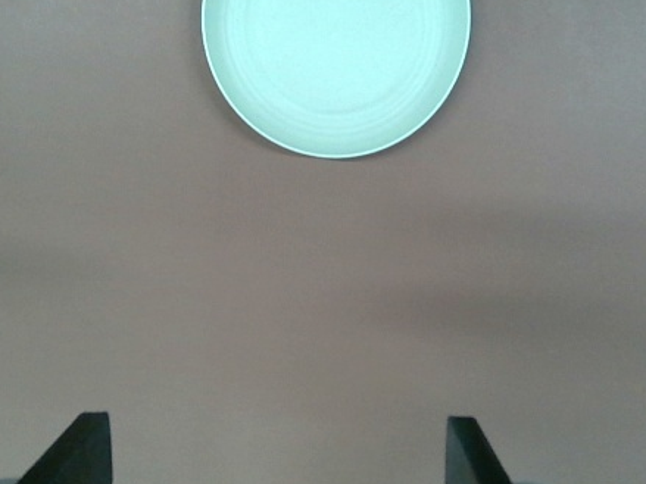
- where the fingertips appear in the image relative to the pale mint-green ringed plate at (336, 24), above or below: below
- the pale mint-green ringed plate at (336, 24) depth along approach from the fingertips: 35 cm
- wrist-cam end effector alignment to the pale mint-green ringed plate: right by 3 cm / up by 19 cm
